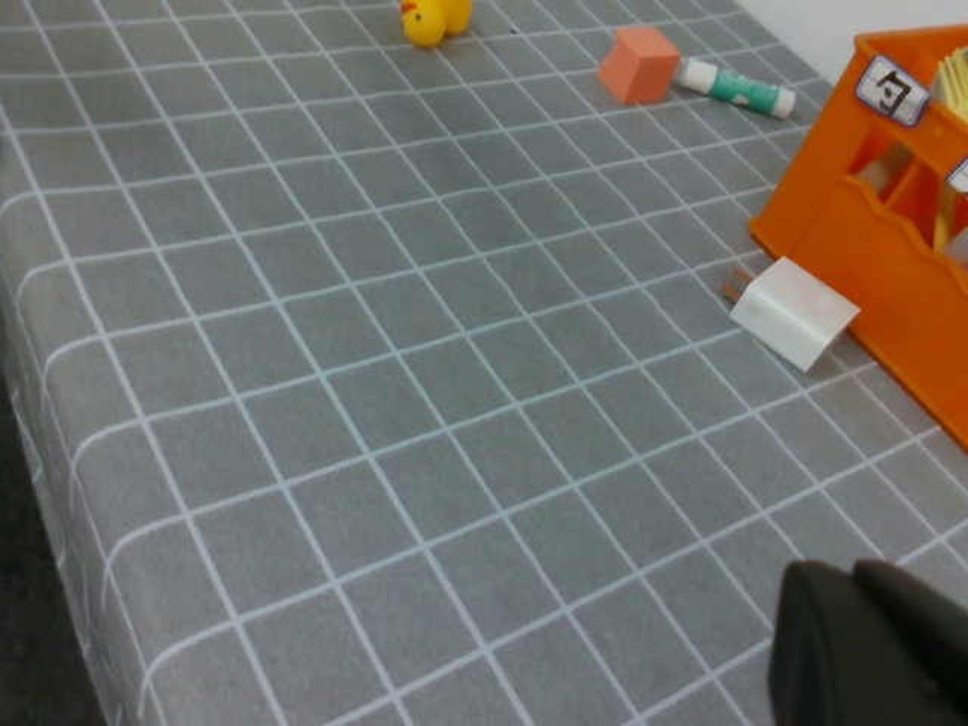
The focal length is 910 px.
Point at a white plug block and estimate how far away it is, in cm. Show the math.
Position in the image: (788, 309)
Endpoints: (750, 282), (832, 341)
Size in pixels = √((832 - 750)² + (341 - 282)²) = 101 px
True size ≈ 5.3 cm
Distance from the camera = focal length · true size / size in pixels = 910 · 5.3 / 101 = 47.8 cm
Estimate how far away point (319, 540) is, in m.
0.366
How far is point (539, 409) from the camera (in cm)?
44.1
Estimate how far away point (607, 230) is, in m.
0.546
